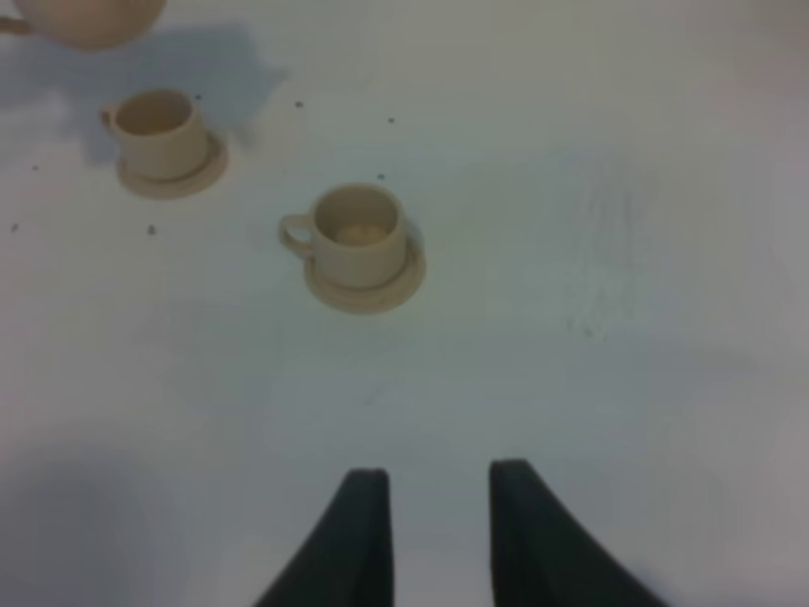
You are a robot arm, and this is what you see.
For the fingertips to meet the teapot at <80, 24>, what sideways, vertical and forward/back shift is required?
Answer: left: 180 mm, up: 57 mm and forward: 351 mm
